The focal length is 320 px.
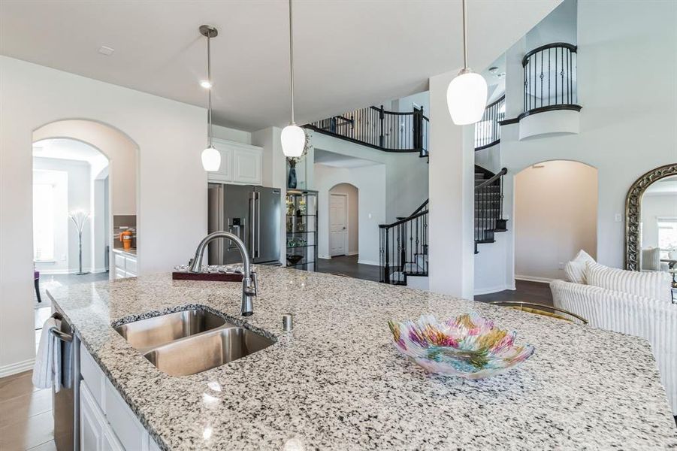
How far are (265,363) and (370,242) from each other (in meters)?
7.31

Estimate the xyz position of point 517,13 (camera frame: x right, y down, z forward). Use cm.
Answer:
(122, -145, 219)

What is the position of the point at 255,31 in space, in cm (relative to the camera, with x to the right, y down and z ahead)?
(-62, -145, 239)

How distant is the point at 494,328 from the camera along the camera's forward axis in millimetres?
987

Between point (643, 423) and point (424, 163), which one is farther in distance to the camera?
point (424, 163)

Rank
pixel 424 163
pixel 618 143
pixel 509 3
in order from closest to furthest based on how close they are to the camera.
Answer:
pixel 509 3
pixel 618 143
pixel 424 163

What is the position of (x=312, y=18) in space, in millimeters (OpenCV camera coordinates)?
(-183, -1441, 2227)

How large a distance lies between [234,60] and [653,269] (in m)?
5.79

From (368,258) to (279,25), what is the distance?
6482 millimetres

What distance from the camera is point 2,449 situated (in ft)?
6.27

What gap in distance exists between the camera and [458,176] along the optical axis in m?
3.02

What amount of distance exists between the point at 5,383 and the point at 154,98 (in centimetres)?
299

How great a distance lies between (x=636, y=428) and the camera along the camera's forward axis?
636mm

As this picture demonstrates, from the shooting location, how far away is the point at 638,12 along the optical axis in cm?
452

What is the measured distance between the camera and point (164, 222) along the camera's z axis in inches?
145

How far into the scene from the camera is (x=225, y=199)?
4121mm

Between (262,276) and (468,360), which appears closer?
(468,360)

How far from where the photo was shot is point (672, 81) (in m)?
4.29

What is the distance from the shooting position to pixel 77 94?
3.11 m

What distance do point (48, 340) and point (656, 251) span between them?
20.9ft

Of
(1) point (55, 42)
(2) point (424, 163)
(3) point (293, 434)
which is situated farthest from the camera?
(2) point (424, 163)

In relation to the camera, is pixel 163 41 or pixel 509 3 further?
pixel 163 41

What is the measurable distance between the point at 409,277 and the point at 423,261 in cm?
34
